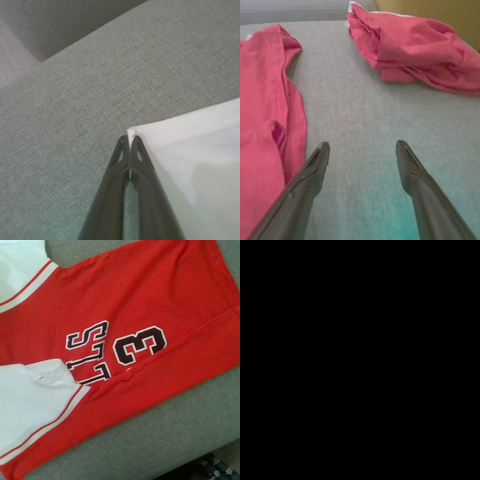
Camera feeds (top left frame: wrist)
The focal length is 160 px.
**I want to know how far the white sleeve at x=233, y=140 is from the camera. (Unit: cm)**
Approximately 10.0 cm.

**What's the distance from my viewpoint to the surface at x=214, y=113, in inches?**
Estimated at 4.2 in.

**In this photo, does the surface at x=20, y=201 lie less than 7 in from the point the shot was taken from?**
yes

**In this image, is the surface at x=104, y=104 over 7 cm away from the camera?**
yes

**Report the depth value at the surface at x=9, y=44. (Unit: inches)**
21.3 in from the camera.

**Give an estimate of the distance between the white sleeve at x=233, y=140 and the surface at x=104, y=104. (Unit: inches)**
It's about 3.5 in.

